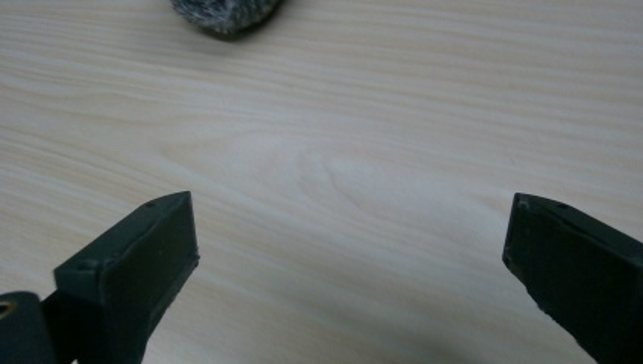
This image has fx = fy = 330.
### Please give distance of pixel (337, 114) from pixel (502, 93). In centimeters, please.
Estimated: 8.5 centimeters.

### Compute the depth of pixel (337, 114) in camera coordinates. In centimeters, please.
Estimated at 17.2 centimeters.

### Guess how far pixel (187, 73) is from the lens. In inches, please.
Estimated at 7.9 inches.

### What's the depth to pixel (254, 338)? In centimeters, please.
12.6 centimeters or so.

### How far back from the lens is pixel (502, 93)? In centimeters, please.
Approximately 16.7 centimeters.

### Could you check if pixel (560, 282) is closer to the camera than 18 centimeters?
yes

